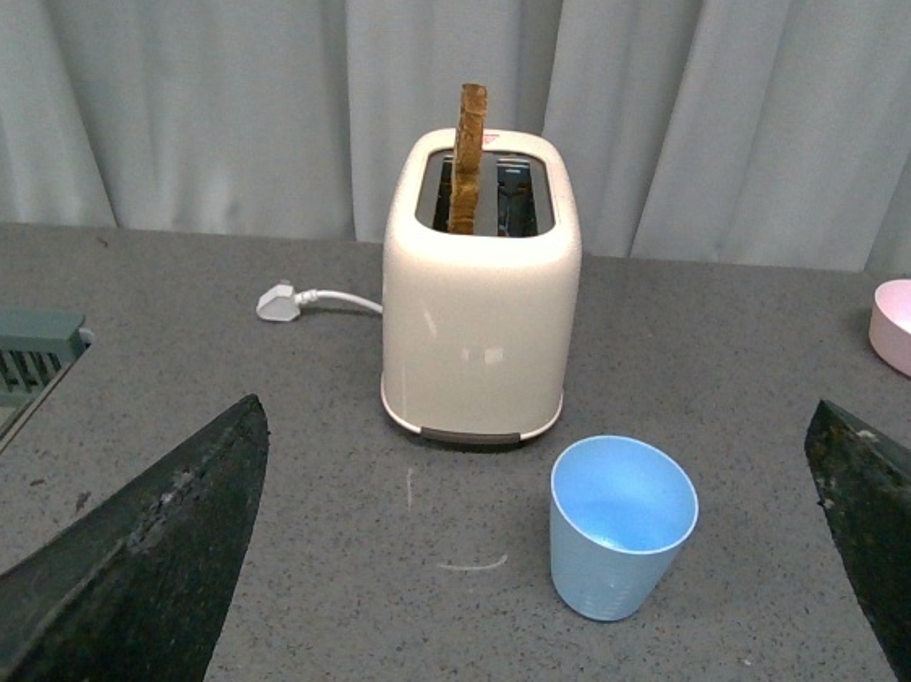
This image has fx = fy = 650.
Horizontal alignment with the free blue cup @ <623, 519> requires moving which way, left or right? Right.
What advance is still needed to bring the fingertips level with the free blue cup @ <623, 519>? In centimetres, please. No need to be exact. 20 cm.
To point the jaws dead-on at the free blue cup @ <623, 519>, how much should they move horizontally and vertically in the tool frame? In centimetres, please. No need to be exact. Right 8 cm, then down 24 cm.
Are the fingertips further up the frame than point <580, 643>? Yes.
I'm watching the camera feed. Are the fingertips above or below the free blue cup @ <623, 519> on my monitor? Above.
